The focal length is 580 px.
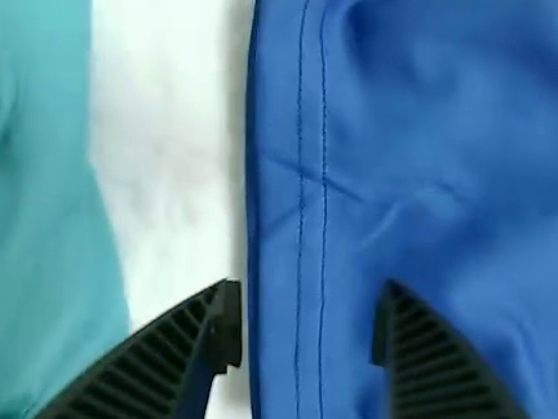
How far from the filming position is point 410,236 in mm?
172

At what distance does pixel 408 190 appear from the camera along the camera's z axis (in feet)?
0.563

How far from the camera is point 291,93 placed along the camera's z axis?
16.7 centimetres

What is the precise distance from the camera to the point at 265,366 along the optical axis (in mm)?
172

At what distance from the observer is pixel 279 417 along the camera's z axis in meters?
0.173

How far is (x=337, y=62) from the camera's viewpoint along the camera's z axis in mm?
169

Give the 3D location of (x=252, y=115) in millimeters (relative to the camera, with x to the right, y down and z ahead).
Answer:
(-8, -27, 169)

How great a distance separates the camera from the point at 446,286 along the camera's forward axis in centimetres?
16.8

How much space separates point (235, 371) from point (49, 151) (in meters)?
0.089

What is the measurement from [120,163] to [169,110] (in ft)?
0.075

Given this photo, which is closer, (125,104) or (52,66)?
(52,66)

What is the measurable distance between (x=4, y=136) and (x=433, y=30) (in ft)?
0.388

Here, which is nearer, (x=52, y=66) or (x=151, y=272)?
(x=52, y=66)

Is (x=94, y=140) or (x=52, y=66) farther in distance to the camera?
(x=94, y=140)

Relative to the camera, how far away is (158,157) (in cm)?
18.3

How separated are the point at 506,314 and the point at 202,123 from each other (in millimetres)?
107

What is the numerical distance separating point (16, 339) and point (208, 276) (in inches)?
2.36

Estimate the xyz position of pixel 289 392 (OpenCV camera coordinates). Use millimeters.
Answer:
(3, 54, 173)

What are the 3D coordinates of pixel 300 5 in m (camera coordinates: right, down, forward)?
(0.006, -0.058, 0.167)

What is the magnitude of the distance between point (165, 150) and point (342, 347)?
0.082 meters

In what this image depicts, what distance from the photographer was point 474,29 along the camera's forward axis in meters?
0.164
